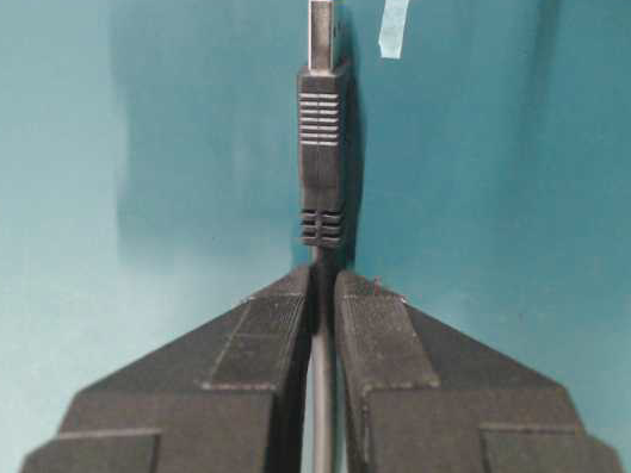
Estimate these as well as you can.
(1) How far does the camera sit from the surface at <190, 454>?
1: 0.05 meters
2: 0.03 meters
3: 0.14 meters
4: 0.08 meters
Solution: 4
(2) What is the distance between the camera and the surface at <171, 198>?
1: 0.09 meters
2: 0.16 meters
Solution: 2
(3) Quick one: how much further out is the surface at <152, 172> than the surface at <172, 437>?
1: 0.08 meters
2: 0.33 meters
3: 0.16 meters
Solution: 1
